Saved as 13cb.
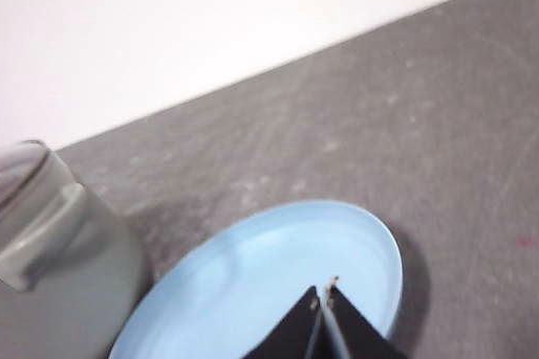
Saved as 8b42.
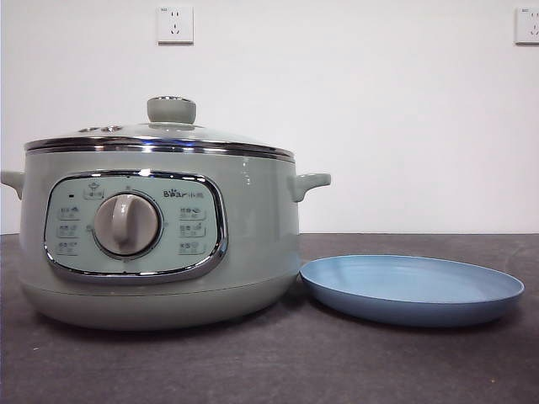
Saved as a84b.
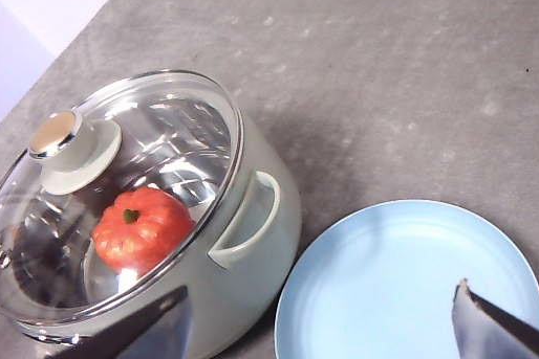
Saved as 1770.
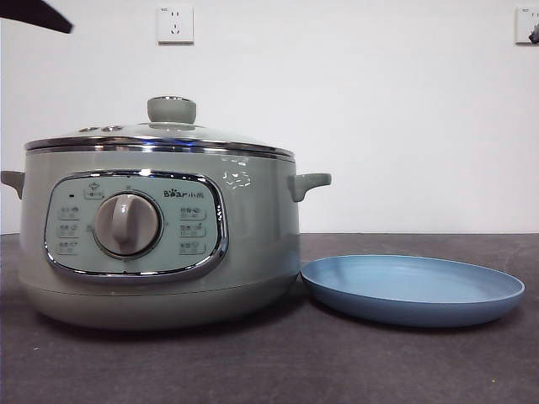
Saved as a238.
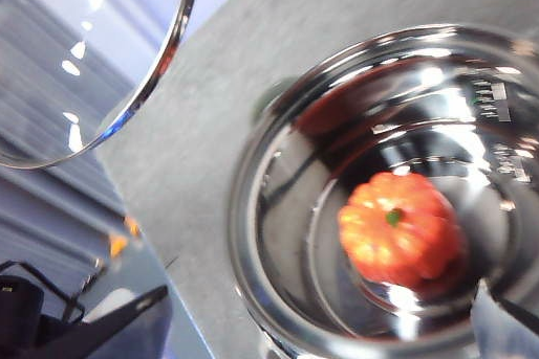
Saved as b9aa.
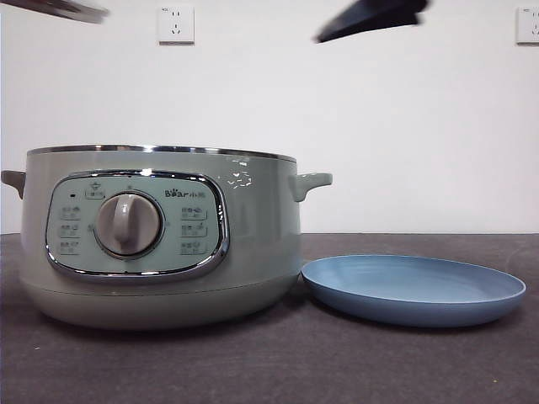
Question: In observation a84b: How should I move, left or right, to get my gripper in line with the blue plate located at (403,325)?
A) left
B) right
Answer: B

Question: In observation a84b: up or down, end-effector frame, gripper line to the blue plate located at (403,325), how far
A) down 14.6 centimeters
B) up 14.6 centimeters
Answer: A

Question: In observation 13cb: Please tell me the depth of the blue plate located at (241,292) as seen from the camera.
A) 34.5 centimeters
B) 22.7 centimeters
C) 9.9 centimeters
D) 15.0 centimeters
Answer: A

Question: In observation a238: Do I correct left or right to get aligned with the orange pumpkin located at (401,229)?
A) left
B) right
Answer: B

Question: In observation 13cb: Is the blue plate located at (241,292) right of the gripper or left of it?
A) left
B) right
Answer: A

